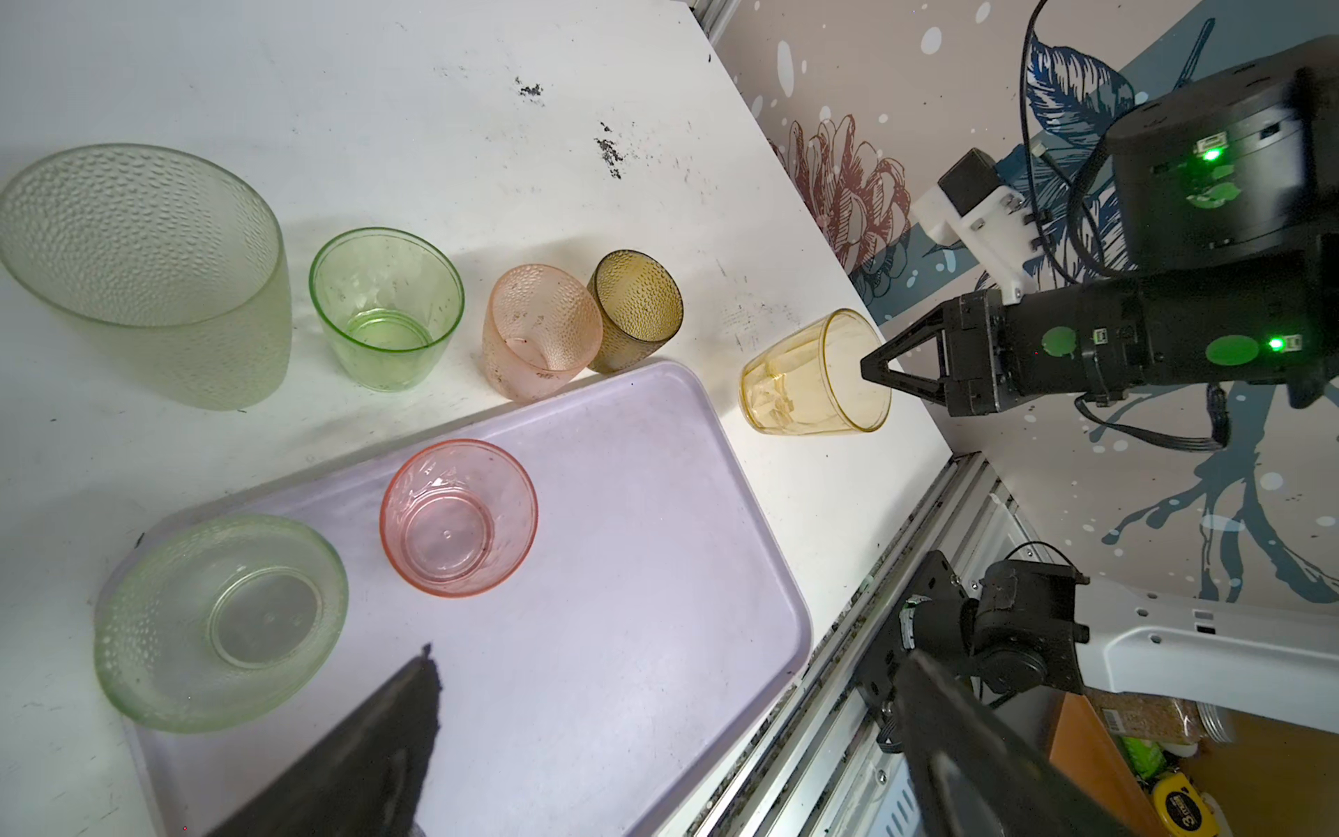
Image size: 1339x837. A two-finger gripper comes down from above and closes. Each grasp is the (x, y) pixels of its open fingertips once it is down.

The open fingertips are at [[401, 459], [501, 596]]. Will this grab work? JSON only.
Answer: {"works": true}

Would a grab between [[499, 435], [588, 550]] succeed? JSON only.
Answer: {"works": false, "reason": "slips"}

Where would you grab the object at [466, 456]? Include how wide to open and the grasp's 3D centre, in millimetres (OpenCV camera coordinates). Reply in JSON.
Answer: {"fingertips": [[387, 470], [524, 574]], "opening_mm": 90, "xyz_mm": [-115, 60, 259]}

